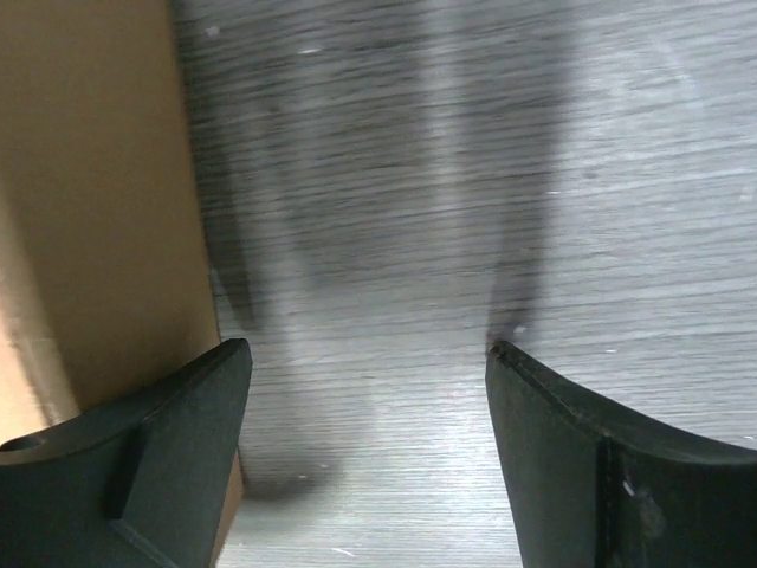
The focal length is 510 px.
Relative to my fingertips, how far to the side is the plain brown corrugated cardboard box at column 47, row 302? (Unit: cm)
5.6 to the left
